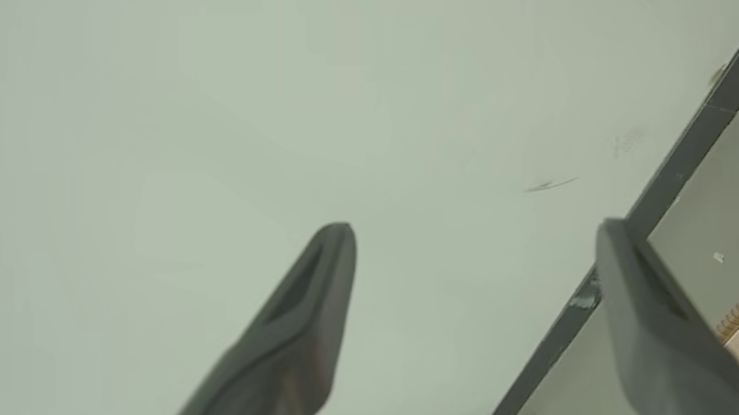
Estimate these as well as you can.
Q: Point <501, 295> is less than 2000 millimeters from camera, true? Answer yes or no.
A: Yes
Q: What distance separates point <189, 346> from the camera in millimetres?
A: 902 millimeters
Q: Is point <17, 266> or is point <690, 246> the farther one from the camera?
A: Point <17, 266>
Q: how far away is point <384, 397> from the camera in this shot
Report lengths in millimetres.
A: 1023 millimeters
